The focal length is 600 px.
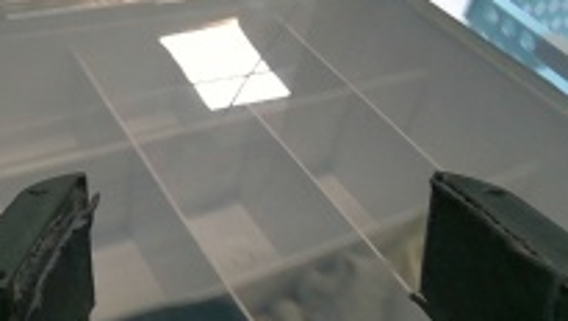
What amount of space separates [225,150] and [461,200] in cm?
19.7

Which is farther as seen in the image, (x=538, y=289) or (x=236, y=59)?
(x=236, y=59)

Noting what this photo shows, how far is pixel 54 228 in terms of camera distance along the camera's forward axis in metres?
0.080

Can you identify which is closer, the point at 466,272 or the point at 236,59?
the point at 466,272

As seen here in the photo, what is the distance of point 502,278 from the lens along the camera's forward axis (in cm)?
8.5

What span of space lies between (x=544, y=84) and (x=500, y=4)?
83mm

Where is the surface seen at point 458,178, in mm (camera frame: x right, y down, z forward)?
(27, 3, 100)

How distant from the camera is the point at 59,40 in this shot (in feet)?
0.928

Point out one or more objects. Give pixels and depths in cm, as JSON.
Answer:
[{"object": "box", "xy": [192, 128], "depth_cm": 26.5}]

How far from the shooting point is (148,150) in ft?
0.836

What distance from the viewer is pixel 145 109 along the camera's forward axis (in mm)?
289

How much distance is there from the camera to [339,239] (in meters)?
0.242

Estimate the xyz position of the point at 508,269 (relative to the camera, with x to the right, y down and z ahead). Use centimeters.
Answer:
(2.9, 1.5, 8.4)

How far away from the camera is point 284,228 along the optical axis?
28.2 centimetres

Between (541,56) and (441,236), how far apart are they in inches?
11.24

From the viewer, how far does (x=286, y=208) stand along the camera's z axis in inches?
10.92

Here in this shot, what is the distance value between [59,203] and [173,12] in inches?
9.72

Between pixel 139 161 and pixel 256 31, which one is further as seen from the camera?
pixel 256 31
